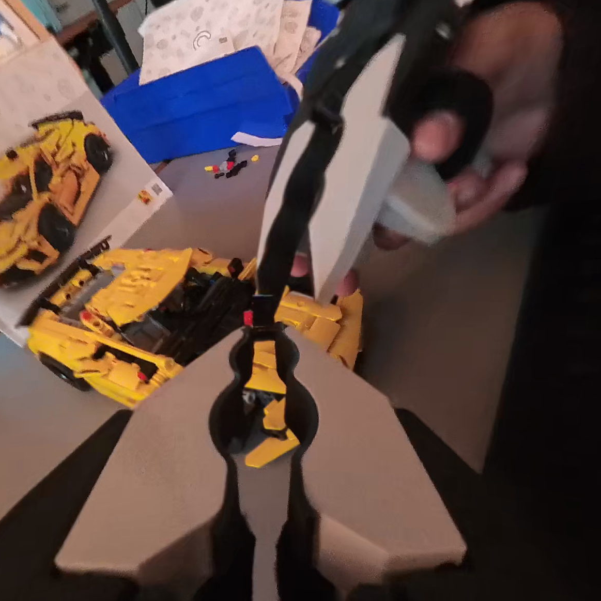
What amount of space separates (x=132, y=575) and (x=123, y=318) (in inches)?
8.05

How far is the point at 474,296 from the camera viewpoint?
0.267 m

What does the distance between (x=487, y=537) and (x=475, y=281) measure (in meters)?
0.230

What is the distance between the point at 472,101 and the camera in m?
0.180

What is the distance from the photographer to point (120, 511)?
64 mm

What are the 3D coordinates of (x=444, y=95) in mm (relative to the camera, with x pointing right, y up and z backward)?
(53, 74, -176)

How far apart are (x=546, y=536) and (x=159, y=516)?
0.144 meters

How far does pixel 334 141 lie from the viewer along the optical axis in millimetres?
206

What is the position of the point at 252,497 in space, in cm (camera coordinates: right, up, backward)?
(-2.6, -10.6, -20.6)

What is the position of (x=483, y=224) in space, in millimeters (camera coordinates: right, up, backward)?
(126, 49, -315)

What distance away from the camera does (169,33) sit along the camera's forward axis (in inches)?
26.00

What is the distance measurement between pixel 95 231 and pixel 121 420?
1.456ft

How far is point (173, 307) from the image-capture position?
0.926 ft

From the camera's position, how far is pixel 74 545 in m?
0.058

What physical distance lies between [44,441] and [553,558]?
12.66 inches

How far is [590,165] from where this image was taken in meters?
0.233

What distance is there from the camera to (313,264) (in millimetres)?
153
